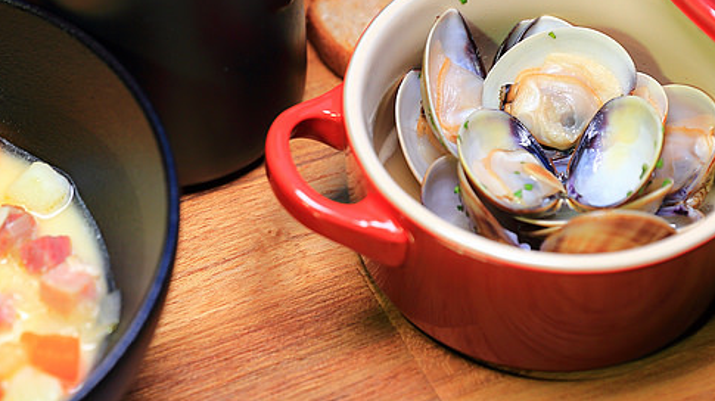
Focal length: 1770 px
What is the depth value of the red ceramic pot at 527,279? Measure in cm. Round it. Number only.
42

how far the red ceramic pot at 527,279 from the point at 580,341
Measure in cm. Round it. Number only.
3

How far is the open clam shell at 559,81 away from the point at 12,227? Measure in cm. Round it. Number only.
15

What depth would a depth sensor at the camera report for the open clam shell at 559,81? Measure in cm. Round it. Number only.
46

Depth estimate for the point at 509,157, please. Measure in cm. Round it. Number only.
45

Could you work out the distance between the point at 509,157 and the point at 56,198? Measure in cm. Round it. Number only.
12

how far away is the point at 12,227 from the camera in this shot
Measure in cm. Round it. Number only.
45

If I'm looking through this camera, how far away is the point at 56,198? Measure in cm. Round it. Number only.
47

